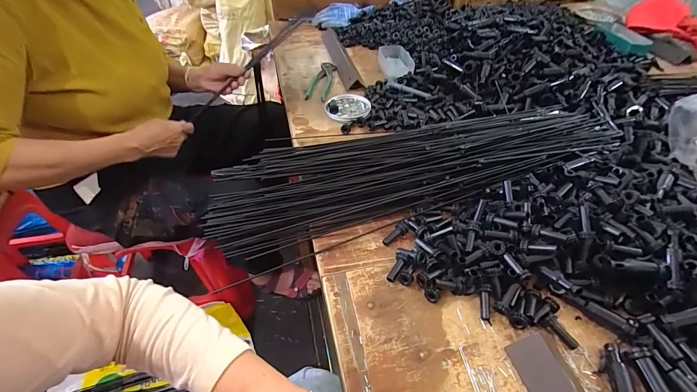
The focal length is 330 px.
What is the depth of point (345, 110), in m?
0.655
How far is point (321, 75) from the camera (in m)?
0.744
